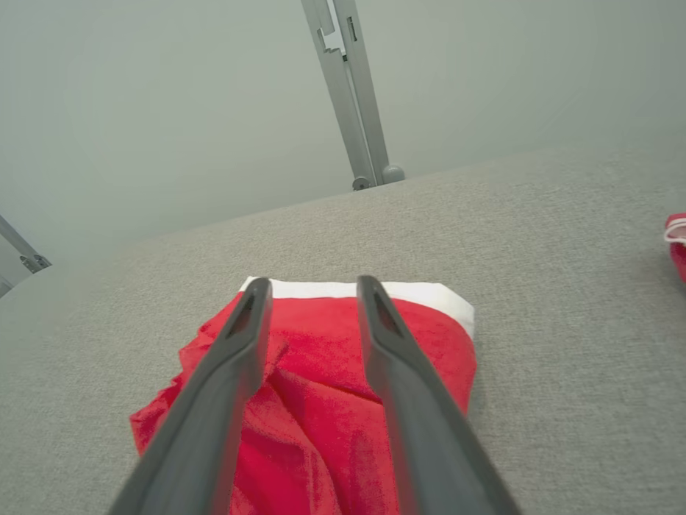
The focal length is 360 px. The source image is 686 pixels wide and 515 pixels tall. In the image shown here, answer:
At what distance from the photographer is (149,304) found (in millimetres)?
347

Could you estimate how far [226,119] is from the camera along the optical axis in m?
0.648

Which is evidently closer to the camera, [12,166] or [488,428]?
[488,428]

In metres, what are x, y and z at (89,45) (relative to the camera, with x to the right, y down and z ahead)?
(-0.435, -0.367, 0.563)

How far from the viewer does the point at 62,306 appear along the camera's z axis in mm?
397

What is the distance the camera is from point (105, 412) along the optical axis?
0.853 ft

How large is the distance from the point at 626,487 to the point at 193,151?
0.741 meters

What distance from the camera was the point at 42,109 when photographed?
636mm

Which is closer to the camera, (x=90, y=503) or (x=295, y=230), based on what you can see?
(x=90, y=503)

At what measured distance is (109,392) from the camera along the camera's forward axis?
27.3 centimetres

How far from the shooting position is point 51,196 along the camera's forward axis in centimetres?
77.1

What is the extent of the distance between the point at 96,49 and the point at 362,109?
0.473 m

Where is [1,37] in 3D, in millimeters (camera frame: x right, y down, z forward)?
(-600, -391, 548)

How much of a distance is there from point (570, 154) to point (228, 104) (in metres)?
0.529

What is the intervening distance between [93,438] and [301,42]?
0.586m

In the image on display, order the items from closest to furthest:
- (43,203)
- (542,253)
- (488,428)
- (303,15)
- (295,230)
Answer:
(488,428), (542,253), (295,230), (303,15), (43,203)

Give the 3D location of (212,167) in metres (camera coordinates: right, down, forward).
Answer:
(-0.266, -0.184, 0.711)

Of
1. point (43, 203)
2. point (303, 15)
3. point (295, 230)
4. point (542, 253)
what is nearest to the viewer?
point (542, 253)

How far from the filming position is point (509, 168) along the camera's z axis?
36.9 cm

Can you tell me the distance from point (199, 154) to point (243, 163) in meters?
0.089

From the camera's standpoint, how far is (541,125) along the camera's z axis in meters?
0.628

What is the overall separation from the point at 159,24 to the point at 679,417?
2.423 ft

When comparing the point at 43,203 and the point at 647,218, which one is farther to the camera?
the point at 43,203
